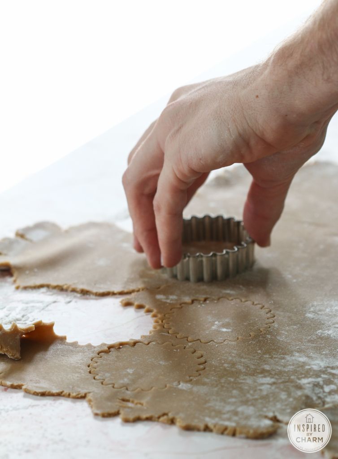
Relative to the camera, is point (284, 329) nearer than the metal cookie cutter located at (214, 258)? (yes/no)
Yes.

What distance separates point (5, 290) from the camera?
From where the picture was taken, point (5, 290) is about 37.4cm away.

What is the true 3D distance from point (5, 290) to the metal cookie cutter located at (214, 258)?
Going straight from point (5, 290) to the metal cookie cutter located at (214, 258) covers 12.3cm.

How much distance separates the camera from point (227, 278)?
Point (227, 278) lies at roughly 37.3cm from the camera.

